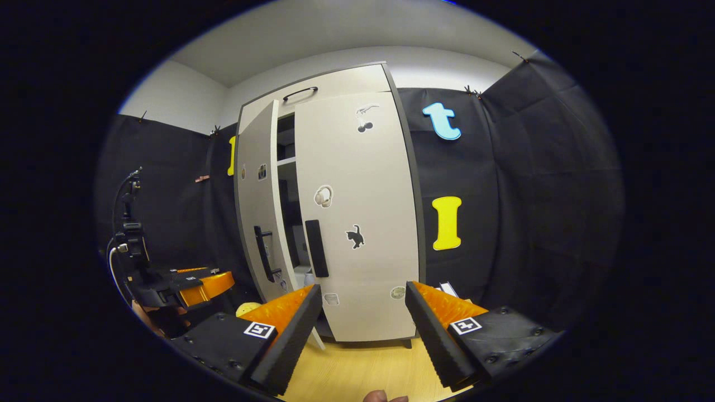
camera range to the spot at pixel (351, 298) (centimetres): 41.0
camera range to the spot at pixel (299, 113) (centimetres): 41.5
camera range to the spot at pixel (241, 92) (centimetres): 94.2
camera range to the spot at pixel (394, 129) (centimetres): 38.6
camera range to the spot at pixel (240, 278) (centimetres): 90.5
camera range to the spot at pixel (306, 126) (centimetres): 41.1
